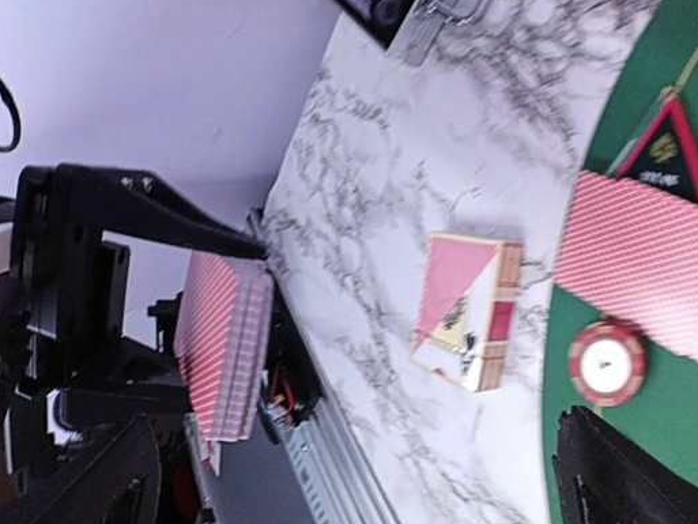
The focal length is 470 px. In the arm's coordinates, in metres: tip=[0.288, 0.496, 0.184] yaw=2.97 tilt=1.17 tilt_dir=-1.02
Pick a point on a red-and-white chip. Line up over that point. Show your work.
Red-and-white chip: pixel (606, 355)
Going straight down, the gripper lands at: (655, 375)
Gap right in the image ≈ -0.022 m
Gap up in the image ≈ 0.012 m
Image right, in the arm's axes = (cos(yaw), sin(yaw)) = (cos(2.97), sin(2.97)) = (-0.985, 0.171)
Image up, in the arm's axes = (-sin(yaw), cos(yaw)) = (-0.171, -0.985)
Move = gap right * image right + gap up * image up = -0.022 * (-0.985, 0.171) + 0.012 * (-0.171, -0.985) = (0.020, -0.016) m
New position = tip + move = (0.288, 0.496) + (0.020, -0.016) = (0.308, 0.480) m
Length of the move = sqrt(0.020^2 + (-0.016)^2) = 0.026 m
Lined up before moving (within 0.02 m)? 0.026 >= 0.02, so no
